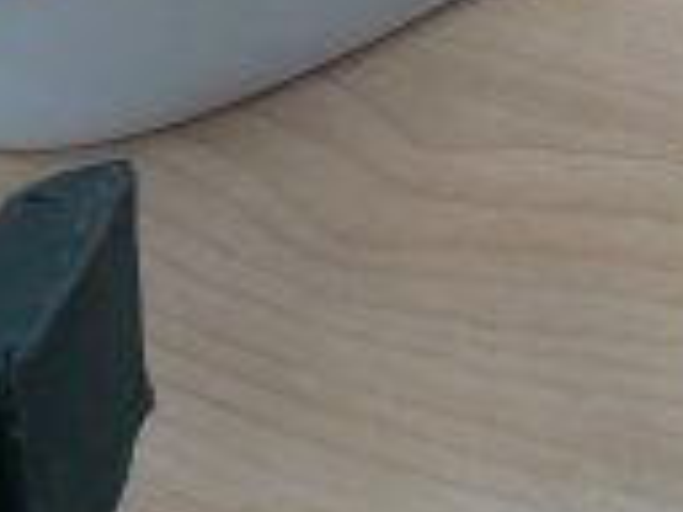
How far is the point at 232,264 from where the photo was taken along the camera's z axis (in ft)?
0.62

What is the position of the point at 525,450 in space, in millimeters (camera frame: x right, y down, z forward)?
(25, 26, 161)

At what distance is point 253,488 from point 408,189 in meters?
0.06

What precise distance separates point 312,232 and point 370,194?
0.01 m

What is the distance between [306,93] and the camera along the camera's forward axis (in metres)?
0.21

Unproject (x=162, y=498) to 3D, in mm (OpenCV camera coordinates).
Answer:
(-24, 33, 161)

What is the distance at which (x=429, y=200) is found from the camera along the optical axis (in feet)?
0.64

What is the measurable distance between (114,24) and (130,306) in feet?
0.32

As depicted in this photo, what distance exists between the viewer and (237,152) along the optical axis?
20.5 centimetres

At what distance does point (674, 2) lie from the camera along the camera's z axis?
8.70 inches

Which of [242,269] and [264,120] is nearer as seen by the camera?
[242,269]

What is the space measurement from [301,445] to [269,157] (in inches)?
2.32

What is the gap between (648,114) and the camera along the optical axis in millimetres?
202

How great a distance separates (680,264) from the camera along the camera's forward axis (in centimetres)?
18.0

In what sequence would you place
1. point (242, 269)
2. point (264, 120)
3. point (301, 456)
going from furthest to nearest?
point (264, 120), point (242, 269), point (301, 456)

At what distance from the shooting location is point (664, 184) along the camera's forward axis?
19.1 cm

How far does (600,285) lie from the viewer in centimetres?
17.8

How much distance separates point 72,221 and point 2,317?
0.050ft

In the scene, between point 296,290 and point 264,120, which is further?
point 264,120

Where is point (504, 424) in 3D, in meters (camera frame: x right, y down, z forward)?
(0.023, 0.023, 0.164)

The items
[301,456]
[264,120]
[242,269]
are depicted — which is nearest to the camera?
[301,456]

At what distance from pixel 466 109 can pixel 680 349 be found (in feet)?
0.20

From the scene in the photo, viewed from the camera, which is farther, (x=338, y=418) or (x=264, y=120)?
(x=264, y=120)
